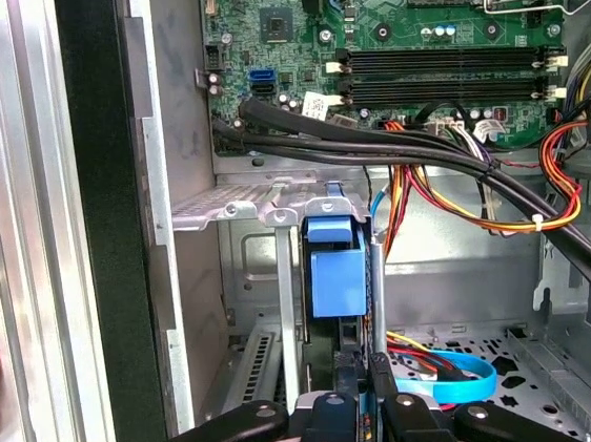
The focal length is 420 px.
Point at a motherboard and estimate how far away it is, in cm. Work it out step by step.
Position in the image: (384, 33)
Edge pixels: (204, 48), (562, 48)
Span in pixels = 562 - 204 = 358 px
Actual span ≈ 23.8 cm
Distance from the camera = focal length * actual span / span in pixels = 420 * 23.8 / 358 = 27.9 cm
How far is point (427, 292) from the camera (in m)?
0.330
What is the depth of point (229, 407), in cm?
22.5
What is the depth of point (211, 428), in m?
0.096
